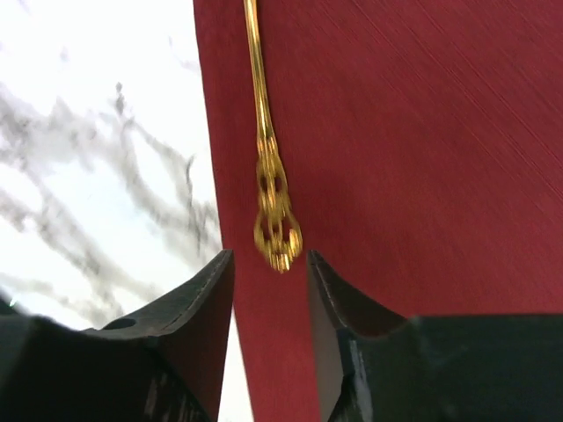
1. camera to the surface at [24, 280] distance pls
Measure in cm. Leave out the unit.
26.4
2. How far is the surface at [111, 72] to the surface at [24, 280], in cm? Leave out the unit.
18.9
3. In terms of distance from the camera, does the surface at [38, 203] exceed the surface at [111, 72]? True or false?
True
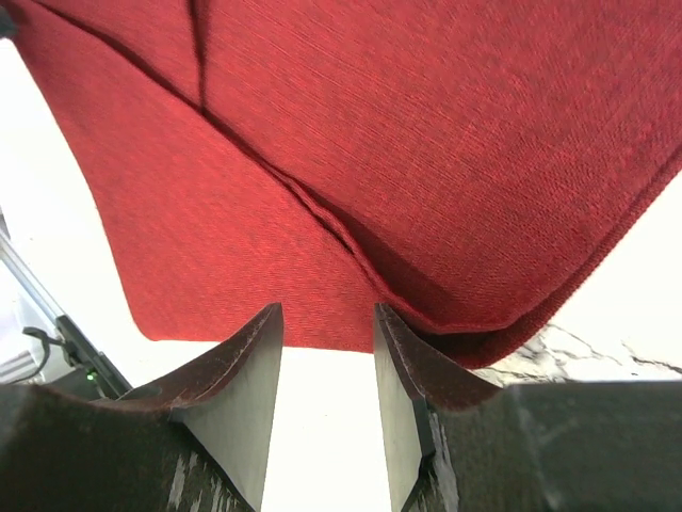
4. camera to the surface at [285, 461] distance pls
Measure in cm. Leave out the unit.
28.2
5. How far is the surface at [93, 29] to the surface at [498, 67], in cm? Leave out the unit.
21.0
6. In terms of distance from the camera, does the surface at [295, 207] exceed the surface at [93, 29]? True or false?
False
